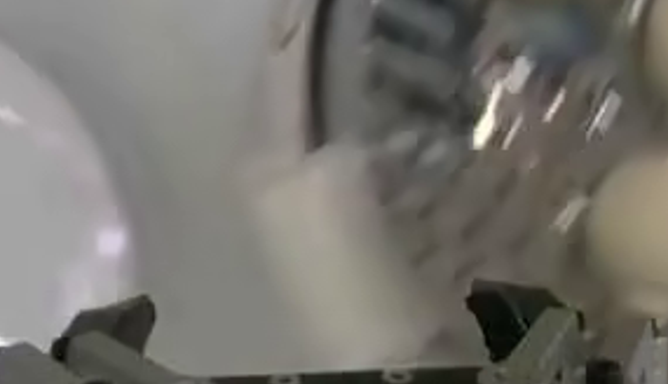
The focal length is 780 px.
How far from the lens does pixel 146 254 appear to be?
0.482 metres

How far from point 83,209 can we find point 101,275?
0.133 ft

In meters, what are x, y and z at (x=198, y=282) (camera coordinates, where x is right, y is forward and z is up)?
(-0.088, 0.494, -0.057)

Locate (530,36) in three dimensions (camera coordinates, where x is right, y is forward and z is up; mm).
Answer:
(95, 380, 77)

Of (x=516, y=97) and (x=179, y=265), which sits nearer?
(x=516, y=97)

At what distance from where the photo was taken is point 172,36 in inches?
18.57

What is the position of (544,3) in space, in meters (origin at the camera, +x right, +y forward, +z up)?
(0.102, 0.381, 0.093)

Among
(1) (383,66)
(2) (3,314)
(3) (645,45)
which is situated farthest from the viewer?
(2) (3,314)

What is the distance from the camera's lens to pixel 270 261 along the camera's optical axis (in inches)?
20.00

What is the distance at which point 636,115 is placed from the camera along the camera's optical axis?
399 mm

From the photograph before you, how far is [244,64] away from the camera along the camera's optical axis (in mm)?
489

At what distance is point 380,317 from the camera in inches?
12.37

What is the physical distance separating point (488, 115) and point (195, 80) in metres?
0.194

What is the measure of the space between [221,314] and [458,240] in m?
0.189

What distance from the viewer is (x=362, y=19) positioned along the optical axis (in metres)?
0.350

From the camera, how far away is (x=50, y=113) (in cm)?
43.6

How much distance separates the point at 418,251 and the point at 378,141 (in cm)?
5.6

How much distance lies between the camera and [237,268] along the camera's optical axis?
1.644 ft

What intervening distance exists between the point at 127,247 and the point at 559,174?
0.807 feet

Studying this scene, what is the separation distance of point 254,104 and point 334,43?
0.158 metres

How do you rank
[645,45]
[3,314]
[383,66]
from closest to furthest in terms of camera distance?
[383,66] → [645,45] → [3,314]
